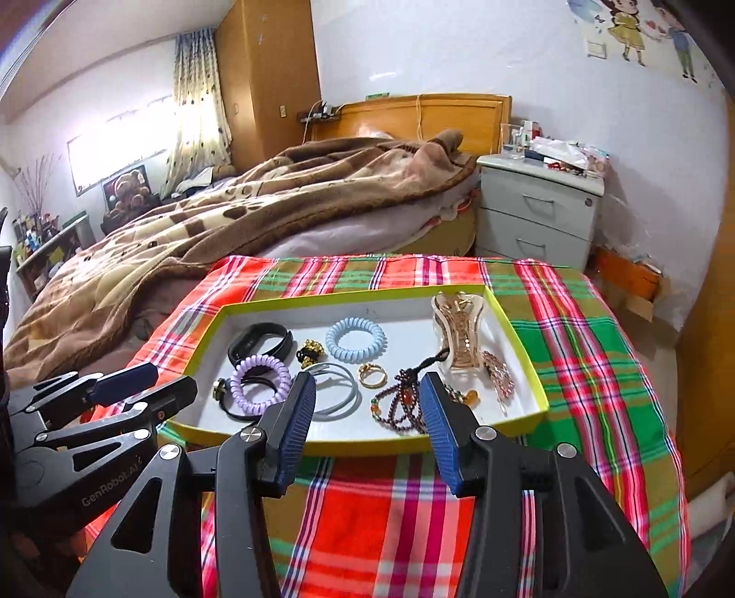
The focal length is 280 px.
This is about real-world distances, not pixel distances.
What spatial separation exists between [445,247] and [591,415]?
28.37 inches

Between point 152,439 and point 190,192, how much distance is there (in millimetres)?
2368

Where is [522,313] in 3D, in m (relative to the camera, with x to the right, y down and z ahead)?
(0.169, 0.005, 0.270)

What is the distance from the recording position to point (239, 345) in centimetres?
24.7

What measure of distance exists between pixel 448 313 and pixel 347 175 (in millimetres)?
949

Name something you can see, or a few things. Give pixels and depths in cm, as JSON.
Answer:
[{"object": "plaid-covered table", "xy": [588, 322], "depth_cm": 24.1}, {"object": "tray", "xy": [417, 331], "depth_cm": 26.4}]

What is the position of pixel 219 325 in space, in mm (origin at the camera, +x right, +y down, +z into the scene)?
(-152, 17, 267)

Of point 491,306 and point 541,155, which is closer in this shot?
point 491,306

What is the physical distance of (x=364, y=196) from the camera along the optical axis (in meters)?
0.633

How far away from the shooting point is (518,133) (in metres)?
0.658

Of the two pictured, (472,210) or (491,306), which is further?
(472,210)

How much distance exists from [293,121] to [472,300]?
6.765ft

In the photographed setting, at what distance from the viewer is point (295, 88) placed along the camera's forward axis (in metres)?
1.542

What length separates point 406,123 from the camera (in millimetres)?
1235

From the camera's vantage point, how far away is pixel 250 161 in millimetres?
1856

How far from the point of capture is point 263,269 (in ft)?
1.278

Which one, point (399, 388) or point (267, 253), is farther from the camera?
point (267, 253)

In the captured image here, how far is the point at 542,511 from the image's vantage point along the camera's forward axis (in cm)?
5.3
